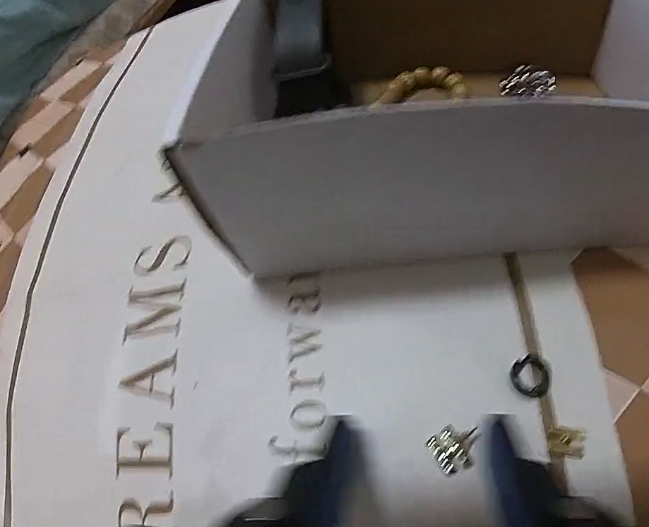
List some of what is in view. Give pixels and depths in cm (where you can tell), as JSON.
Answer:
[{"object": "black ring", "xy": [530, 375]}, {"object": "silver chain", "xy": [526, 81]}, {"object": "dark watch strap", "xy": [296, 39], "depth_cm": 15.3}, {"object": "white cardboard box", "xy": [450, 173], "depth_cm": 11.0}, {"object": "small silver earring", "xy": [450, 450], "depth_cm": 11.6}, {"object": "gold earring", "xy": [568, 440], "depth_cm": 10.8}]

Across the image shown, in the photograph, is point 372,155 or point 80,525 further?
point 80,525

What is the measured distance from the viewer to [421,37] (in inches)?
7.43

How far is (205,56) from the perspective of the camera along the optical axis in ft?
0.406

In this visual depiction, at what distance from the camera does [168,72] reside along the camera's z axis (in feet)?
0.882

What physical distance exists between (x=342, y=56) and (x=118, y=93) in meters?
0.174

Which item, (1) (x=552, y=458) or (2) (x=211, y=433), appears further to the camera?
(2) (x=211, y=433)

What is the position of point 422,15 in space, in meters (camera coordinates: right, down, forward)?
(0.040, -0.120, 0.179)

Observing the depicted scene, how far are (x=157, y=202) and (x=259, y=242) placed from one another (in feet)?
0.289

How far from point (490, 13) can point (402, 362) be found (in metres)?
0.167

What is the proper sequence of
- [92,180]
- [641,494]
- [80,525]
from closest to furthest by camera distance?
[641,494]
[80,525]
[92,180]

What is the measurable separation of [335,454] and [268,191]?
7.0cm

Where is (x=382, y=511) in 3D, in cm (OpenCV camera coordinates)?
(1.4, 7.2, 11.1)

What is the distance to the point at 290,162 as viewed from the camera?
0.352ft

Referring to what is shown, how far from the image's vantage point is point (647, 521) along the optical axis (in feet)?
0.286

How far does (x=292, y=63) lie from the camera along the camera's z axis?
6.01 inches

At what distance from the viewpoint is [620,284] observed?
130mm

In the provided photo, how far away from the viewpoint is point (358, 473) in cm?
11.8
